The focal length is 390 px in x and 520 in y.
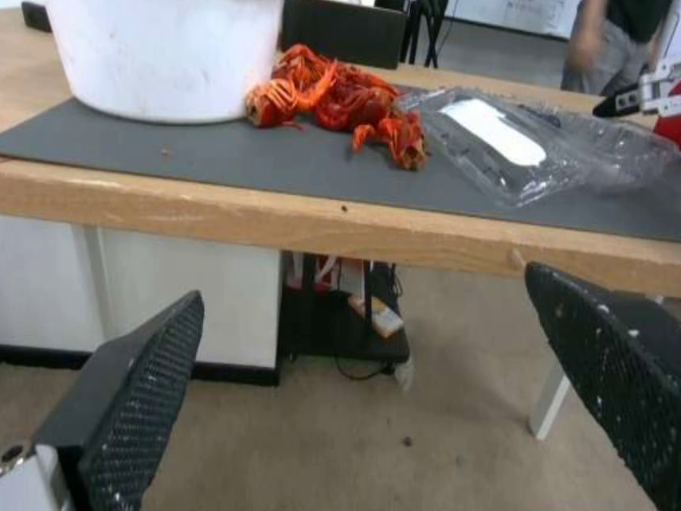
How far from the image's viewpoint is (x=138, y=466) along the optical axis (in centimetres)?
7.9

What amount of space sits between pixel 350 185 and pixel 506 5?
2.711 m

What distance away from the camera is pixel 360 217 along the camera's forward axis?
25.8cm

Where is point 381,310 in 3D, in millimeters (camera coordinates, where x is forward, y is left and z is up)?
(1363, -142, -145)

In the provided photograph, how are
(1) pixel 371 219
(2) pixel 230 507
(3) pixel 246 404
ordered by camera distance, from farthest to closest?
(3) pixel 246 404 → (2) pixel 230 507 → (1) pixel 371 219

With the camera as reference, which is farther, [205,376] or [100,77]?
[205,376]

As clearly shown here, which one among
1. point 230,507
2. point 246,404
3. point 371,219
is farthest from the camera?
point 246,404

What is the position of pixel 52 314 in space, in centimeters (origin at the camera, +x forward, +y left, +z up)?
(108.4, 83.2, -12.9)

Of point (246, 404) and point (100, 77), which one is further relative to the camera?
point (246, 404)

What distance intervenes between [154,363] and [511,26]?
9.658ft

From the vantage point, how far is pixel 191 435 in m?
1.024

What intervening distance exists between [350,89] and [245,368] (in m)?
0.895

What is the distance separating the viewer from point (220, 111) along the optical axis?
1.124 ft

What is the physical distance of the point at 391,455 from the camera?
1.073 m

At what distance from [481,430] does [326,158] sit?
1.071 m

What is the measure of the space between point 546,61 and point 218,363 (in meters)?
2.688

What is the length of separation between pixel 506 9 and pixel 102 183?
2.816 meters

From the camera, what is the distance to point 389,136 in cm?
34.7

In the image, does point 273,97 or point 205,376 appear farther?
point 205,376

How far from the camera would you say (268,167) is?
0.969 ft

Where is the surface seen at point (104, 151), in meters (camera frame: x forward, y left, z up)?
(0.273, 0.170, 0.056)

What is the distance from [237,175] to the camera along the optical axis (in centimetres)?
27.5

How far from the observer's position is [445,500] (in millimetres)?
1002
